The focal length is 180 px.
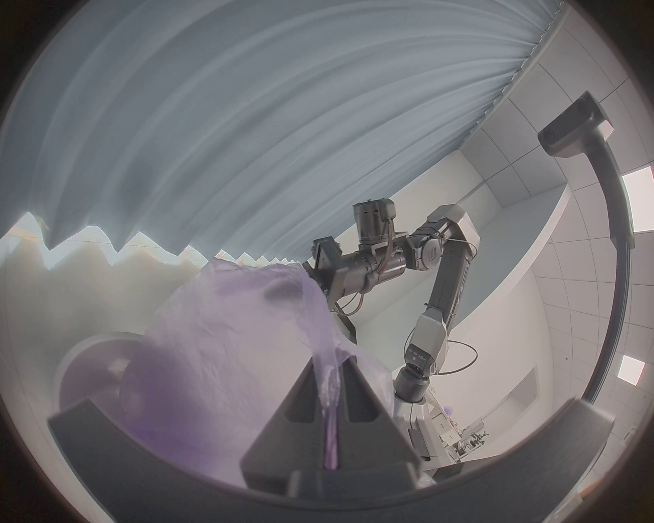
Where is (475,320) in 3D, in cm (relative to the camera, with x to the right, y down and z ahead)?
(94.5, 37.3, 89.2)

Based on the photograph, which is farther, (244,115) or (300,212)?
(300,212)

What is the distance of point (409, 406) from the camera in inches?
12.73

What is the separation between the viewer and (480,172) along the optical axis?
165.4 cm

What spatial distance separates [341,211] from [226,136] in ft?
3.524

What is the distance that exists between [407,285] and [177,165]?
7.249 feet

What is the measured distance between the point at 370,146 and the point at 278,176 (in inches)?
18.98

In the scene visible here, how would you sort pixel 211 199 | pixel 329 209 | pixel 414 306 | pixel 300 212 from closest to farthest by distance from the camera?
pixel 211 199 < pixel 300 212 < pixel 329 209 < pixel 414 306

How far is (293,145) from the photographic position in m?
0.482

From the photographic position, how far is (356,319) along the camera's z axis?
2135 mm

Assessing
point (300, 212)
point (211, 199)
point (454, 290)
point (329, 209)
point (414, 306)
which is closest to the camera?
point (454, 290)

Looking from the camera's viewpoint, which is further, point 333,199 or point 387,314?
point 387,314

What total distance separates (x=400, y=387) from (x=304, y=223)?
1.006 m

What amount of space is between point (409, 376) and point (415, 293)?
5.585 ft

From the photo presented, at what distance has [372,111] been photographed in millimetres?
513

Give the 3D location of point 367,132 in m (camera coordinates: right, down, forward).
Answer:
(0.165, -0.538, 0.621)

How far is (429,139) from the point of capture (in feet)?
3.255

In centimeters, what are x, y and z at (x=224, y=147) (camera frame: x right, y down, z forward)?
(-27.9, -30.9, 37.9)

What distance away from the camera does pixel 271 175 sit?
0.560m

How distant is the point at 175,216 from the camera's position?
423 mm

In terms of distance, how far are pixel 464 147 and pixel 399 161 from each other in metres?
1.554

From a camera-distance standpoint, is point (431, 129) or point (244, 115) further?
point (431, 129)

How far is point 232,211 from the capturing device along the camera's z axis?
1.917 ft
